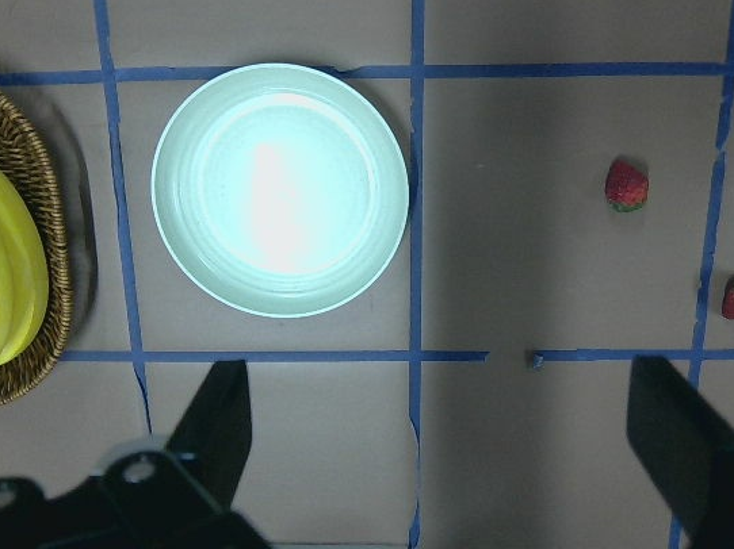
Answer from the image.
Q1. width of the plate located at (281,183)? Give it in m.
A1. About 0.195 m.

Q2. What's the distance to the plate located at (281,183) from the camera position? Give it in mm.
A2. About 496 mm.

